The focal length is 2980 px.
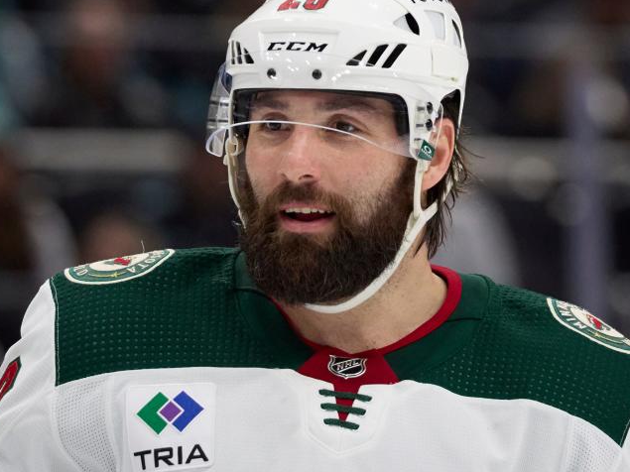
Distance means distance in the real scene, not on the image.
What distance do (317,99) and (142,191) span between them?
185 inches

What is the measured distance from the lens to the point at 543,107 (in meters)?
9.03

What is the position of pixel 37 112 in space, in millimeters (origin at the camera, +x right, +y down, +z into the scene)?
(-839, -373, 9017)

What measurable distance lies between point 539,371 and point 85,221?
4566 mm

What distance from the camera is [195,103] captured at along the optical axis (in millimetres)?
9235

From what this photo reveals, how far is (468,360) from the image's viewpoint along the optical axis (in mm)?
4164

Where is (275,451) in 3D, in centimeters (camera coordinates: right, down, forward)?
(-5, 29, 398)

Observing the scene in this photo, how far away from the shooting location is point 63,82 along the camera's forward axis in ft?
29.6

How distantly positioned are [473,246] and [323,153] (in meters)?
4.61

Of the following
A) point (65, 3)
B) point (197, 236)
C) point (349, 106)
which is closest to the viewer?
point (349, 106)

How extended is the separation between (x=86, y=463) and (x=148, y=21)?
19.8 feet

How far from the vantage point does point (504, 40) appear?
9.55 metres

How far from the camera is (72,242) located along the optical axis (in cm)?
856

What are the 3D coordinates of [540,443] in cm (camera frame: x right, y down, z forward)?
(31, 28, 404)

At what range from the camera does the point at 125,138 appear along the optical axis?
29.7ft

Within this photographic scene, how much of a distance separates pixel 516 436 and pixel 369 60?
548 mm

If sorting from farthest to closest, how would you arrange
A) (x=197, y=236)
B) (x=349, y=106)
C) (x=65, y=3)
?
(x=65, y=3) > (x=197, y=236) > (x=349, y=106)

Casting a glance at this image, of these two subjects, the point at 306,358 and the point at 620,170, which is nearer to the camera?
the point at 306,358

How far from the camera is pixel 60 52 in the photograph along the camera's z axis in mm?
8970

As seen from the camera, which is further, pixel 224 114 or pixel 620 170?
pixel 620 170

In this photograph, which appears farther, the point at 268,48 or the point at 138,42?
the point at 138,42

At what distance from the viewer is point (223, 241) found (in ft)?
27.2

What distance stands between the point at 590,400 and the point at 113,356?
2.17 feet
